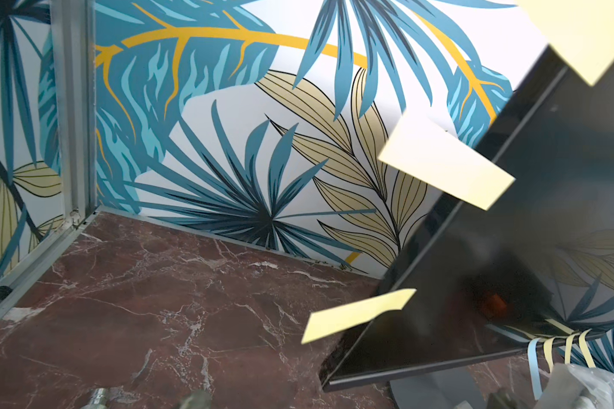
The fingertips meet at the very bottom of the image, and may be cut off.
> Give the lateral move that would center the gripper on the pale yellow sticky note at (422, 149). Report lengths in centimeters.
right: 3 cm
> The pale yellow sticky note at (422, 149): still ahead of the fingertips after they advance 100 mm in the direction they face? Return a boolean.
false
